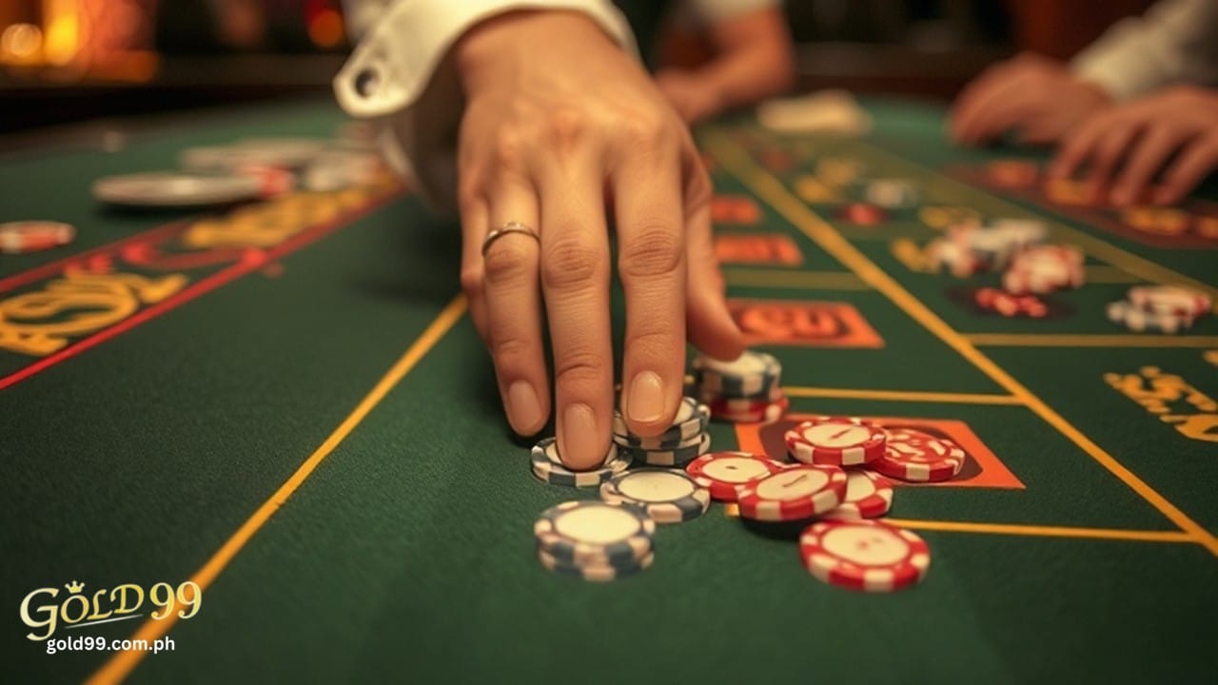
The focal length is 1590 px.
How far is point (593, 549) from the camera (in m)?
0.481
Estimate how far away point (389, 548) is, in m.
0.495
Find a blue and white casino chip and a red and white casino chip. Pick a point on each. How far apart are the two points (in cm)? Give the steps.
Blue and white casino chip: at (595, 534), depth ≈ 49.3 cm
Red and white casino chip: at (864, 555), depth ≈ 48.9 cm
Gap in the image plane ≈ 8.3 cm
Depth gap = 49.3 - 48.9 = 0.4 cm
Straight-line distance = √(gap in the image plane² + depth gap²) = √(8.3² + 0.4²) = 8.3 cm
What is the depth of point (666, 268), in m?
0.595
